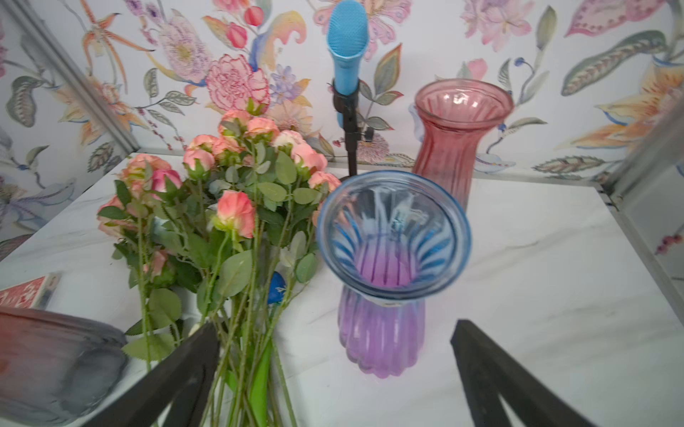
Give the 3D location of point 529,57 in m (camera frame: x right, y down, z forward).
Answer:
(0.298, -0.208, 0.363)

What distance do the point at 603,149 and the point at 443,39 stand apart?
1.145 ft

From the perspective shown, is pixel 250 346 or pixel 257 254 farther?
pixel 257 254

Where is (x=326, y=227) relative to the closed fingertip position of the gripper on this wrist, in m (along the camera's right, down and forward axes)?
(-0.006, -0.036, 0.076)

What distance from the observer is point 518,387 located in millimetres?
65

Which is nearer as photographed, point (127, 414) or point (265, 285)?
point (127, 414)

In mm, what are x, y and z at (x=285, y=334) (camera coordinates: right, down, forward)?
(-67, 167, 330)

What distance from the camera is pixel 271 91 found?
0.503m

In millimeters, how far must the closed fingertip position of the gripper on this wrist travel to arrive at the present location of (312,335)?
259

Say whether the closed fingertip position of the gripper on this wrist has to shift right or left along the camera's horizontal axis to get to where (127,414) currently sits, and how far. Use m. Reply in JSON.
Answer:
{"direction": "left", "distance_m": 0.050}

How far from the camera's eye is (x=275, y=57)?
45.2cm

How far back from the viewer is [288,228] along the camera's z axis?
37.3 centimetres

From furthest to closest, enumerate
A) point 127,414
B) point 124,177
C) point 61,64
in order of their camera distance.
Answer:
point 61,64 → point 124,177 → point 127,414

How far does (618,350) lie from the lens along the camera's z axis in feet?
0.919

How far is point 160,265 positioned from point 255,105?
34.4 centimetres

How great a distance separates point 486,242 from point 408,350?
0.243m

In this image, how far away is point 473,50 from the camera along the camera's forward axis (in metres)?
0.372

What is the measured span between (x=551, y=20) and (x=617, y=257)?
1.085ft

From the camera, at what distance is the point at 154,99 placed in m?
0.597

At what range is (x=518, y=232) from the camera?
39.2 centimetres

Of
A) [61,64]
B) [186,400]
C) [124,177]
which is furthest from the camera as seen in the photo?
[61,64]

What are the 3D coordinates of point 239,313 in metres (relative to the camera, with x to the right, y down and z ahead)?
(-0.127, 0.136, 0.320)

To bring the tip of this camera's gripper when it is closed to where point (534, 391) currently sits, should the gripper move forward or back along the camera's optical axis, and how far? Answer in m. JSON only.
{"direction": "back", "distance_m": 0.033}

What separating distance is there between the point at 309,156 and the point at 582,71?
436 millimetres

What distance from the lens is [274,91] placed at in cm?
50.1
